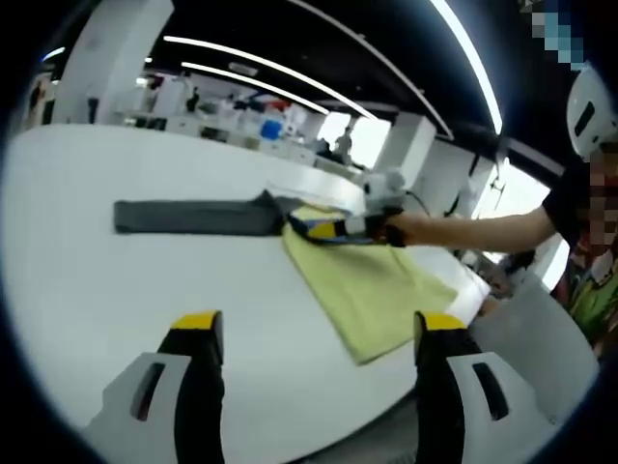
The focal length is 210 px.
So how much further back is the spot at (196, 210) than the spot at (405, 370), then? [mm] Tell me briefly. Looks like 135mm.
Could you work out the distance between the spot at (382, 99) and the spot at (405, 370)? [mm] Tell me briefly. The distance is about 5302mm.
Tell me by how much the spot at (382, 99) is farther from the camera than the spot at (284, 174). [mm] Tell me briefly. Estimated 3250mm.
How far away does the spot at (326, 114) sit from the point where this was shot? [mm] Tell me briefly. Depth: 5920mm.
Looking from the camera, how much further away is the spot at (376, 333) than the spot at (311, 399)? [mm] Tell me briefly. About 98mm further away.
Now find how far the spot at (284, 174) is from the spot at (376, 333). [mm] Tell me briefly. Best guess: 728mm.
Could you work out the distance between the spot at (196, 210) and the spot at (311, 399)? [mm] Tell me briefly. Somewhere around 321mm.
